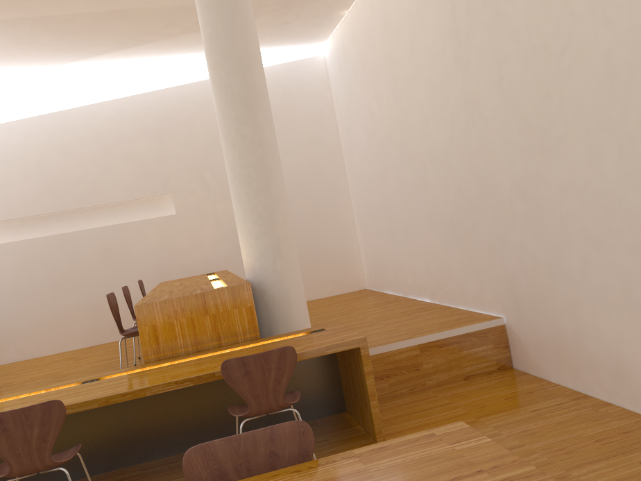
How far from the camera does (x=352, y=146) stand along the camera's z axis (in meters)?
7.57

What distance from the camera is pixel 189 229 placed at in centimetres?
764

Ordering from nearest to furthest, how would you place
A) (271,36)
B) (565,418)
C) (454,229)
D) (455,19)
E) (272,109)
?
(565,418) < (455,19) < (454,229) < (271,36) < (272,109)

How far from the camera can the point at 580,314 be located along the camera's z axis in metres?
3.57

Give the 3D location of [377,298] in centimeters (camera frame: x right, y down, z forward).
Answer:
(65, 65, 693)

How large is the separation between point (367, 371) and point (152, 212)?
5020 mm

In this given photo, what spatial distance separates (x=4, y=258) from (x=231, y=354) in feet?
15.4

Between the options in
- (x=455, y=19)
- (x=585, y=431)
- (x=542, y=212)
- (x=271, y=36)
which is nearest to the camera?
(x=585, y=431)

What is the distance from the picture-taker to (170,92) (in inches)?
300

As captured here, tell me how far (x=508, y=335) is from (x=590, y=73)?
2.08 m

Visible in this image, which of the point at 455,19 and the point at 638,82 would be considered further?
the point at 455,19

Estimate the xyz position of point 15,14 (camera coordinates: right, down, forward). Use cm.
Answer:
(-271, -200, 549)

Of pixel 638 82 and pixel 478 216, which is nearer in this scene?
pixel 638 82

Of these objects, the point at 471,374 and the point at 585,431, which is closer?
the point at 585,431

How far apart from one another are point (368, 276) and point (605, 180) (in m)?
4.94

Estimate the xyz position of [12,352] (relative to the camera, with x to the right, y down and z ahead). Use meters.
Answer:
(-3.57, 1.29, 7.22)

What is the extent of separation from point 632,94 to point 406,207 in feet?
10.9

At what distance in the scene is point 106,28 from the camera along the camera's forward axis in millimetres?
6106

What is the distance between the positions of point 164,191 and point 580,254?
212 inches

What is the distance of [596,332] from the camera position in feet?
11.3

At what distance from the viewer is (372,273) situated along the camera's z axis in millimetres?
7695

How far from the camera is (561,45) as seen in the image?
10.7 feet

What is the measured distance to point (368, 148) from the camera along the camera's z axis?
22.7ft
